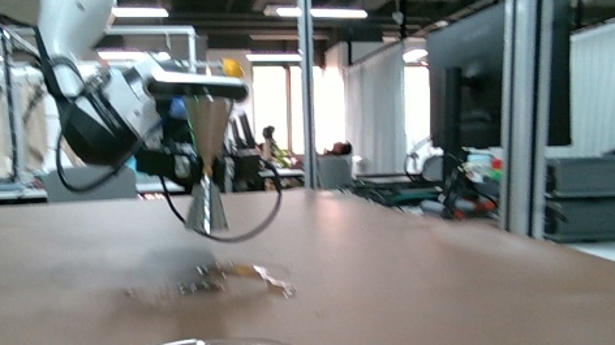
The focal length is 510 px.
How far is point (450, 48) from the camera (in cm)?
128.9
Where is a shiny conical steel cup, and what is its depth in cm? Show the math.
Position in the image: (207, 112)
Edges: (208, 95), (208, 233)
Apparent span = 233 − 95 = 138 px
Real span ≈ 13.9 cm
Distance from the camera = focal length × real span ÷ apparent span = 510 × 13.9 ÷ 138 = 51.4 cm
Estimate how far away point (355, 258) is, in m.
0.633
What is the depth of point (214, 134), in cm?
48.7
